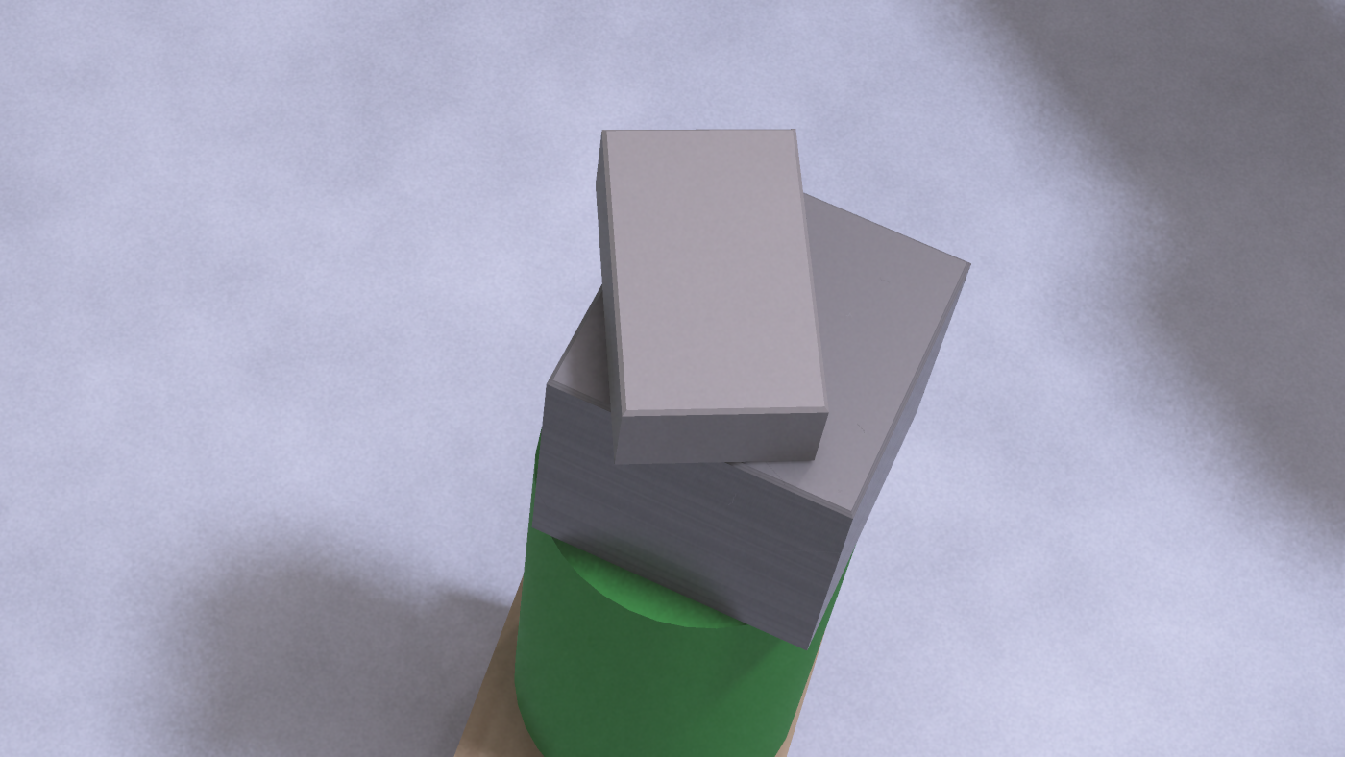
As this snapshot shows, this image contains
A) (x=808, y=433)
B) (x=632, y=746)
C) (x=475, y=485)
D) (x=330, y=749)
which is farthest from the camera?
(x=475, y=485)

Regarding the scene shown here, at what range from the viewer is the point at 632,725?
36.7cm

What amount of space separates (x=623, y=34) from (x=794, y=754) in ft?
0.543

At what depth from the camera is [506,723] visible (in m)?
0.401

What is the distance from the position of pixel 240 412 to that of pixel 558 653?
14.0cm

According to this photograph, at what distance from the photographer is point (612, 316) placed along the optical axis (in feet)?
0.977

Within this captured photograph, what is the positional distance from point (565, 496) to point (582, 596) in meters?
0.020

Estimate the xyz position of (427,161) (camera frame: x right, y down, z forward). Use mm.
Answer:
(-50, -44, 514)

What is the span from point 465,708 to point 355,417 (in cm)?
6.4

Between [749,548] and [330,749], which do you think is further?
[330,749]

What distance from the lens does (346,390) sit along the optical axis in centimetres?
48.6

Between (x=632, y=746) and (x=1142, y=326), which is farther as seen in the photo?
(x=1142, y=326)

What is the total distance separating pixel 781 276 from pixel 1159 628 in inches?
8.01

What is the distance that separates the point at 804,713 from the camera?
1.513 ft

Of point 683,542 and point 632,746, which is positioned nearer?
point 683,542

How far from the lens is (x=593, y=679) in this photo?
14.15 inches

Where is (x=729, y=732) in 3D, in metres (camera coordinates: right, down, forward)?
(0.008, 0.052, 0.371)

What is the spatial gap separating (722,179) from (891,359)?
0.031 m

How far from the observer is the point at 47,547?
0.463 metres

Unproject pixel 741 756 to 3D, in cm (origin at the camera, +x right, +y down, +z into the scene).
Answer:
(1.1, 5.8, 38.3)

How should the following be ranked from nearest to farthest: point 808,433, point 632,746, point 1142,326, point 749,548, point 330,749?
1. point 808,433
2. point 749,548
3. point 632,746
4. point 330,749
5. point 1142,326

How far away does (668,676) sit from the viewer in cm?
34.9

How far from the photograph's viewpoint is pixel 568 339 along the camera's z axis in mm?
496
